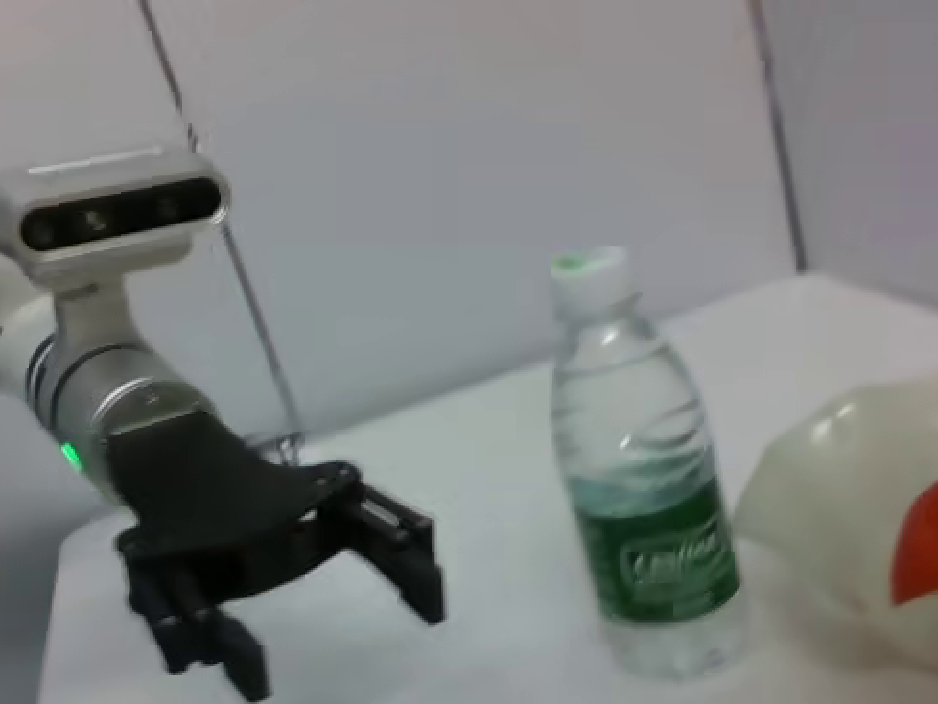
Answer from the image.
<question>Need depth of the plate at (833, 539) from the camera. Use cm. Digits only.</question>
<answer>49.9</answer>
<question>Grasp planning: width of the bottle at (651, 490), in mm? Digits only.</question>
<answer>58</answer>
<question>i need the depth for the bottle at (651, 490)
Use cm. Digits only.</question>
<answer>44.6</answer>
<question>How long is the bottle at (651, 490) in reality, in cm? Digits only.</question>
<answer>17.8</answer>
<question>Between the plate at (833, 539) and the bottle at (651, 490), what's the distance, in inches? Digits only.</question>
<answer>4.2</answer>
